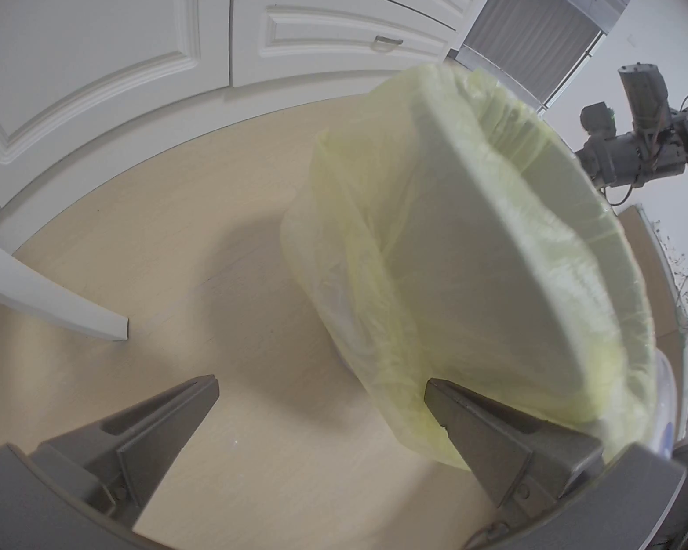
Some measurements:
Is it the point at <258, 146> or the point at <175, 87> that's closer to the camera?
the point at <175, 87>
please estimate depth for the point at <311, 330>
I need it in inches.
about 10.2 in
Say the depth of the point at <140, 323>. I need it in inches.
about 7.7 in
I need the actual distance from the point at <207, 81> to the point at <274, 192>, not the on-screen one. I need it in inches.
about 8.3 in
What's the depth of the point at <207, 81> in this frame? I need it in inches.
about 9.4 in
